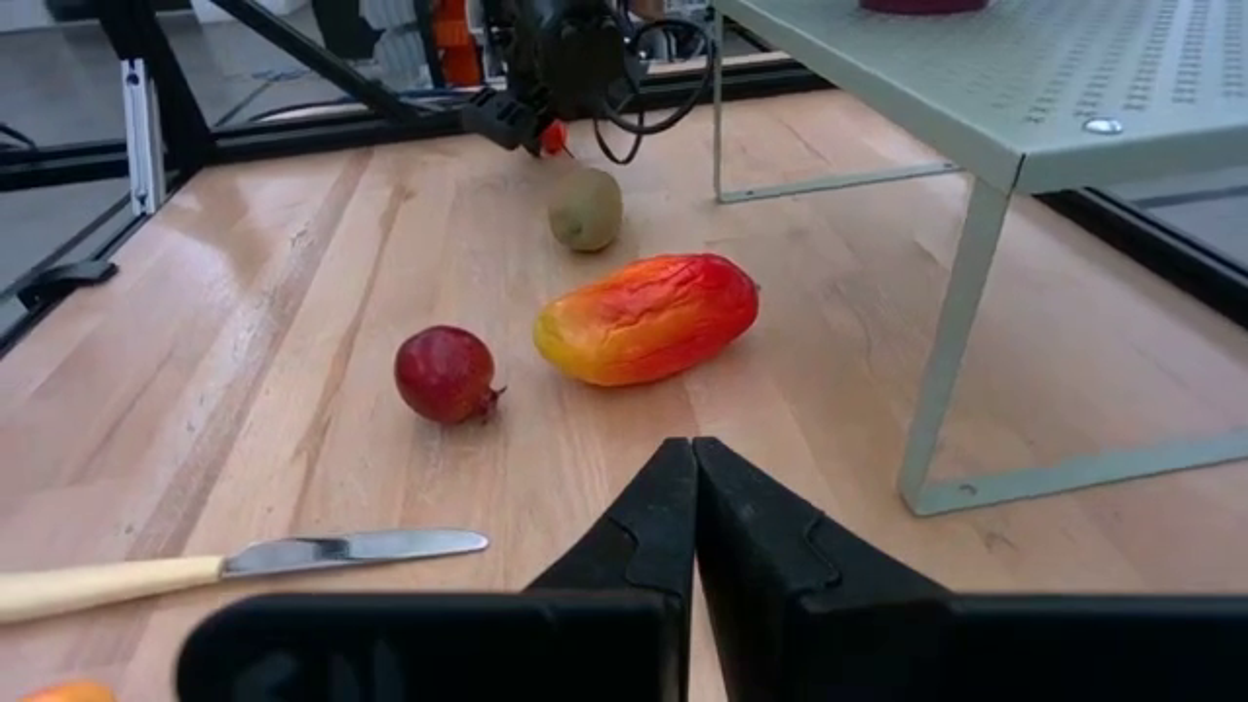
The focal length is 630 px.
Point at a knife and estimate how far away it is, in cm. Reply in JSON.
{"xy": [45, 593], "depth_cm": 25.1}
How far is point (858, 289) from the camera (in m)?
0.396
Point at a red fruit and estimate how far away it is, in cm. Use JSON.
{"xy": [443, 361], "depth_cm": 30.5}
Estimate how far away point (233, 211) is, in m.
0.576
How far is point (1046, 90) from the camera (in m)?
0.206
